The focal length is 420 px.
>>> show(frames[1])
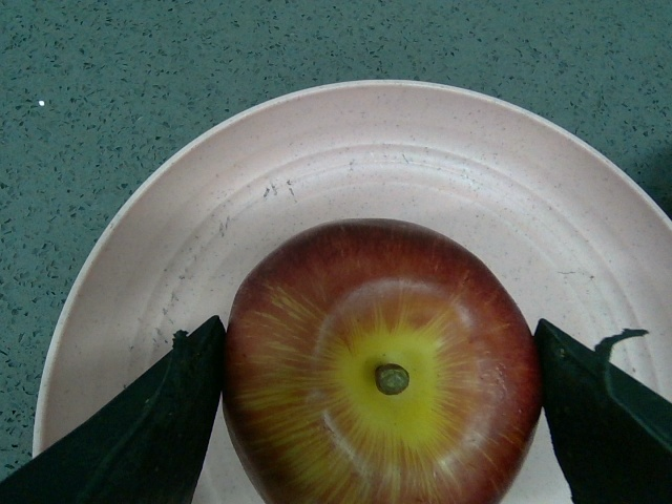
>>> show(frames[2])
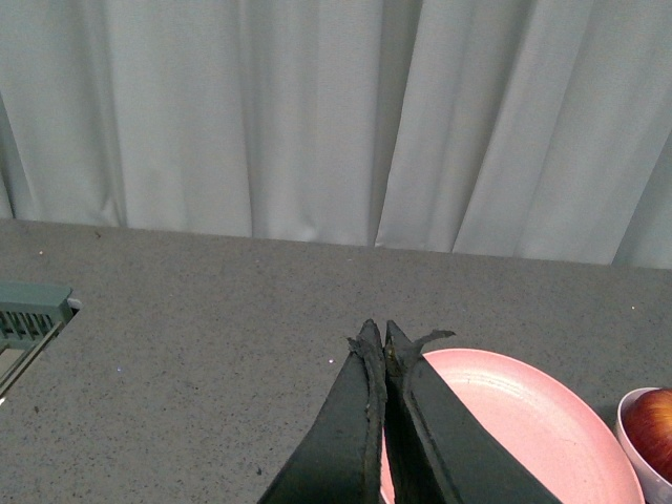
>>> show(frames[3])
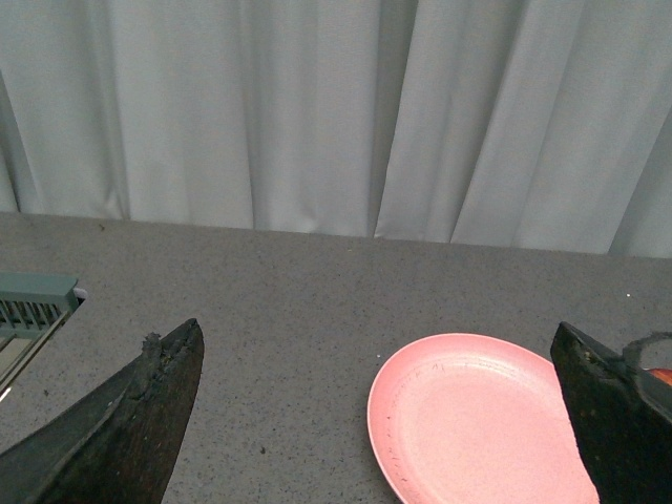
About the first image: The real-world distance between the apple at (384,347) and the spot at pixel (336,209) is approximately 92 mm.
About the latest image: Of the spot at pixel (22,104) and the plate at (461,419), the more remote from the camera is the spot at pixel (22,104).
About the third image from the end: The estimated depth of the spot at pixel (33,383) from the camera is 146 mm.
